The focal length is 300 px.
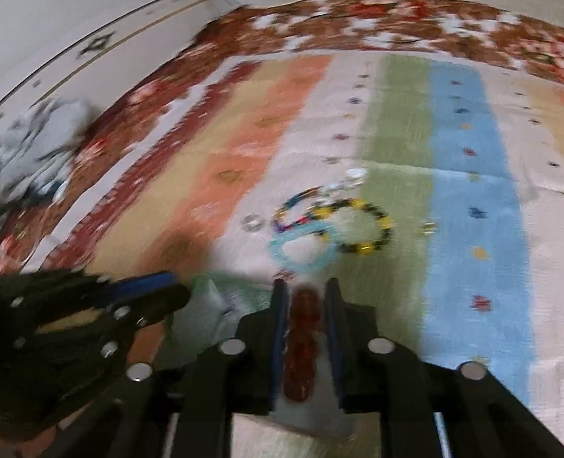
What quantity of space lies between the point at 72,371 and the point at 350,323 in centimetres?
11.8

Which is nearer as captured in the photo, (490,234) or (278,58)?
(490,234)

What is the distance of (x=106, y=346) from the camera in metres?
0.114

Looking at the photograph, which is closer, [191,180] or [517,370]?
[517,370]

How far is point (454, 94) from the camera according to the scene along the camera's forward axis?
455 mm

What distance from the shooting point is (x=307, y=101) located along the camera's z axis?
0.514 m

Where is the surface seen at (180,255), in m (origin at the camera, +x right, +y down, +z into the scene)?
(-0.118, 0.031, 0.337)

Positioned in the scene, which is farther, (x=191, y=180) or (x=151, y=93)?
(x=151, y=93)

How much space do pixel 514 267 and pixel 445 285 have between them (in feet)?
0.277

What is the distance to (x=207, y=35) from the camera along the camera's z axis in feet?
3.027

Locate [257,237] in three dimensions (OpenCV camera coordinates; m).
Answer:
(-0.027, 0.009, 0.338)

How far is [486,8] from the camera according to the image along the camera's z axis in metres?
0.599

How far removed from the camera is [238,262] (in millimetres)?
320

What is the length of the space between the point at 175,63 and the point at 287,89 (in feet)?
1.665

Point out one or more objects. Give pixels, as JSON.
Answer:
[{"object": "red bead bracelet", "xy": [302, 341]}]

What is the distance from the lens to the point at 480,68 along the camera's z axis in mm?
509

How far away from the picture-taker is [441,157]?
1.183 feet

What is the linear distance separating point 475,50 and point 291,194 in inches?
26.92
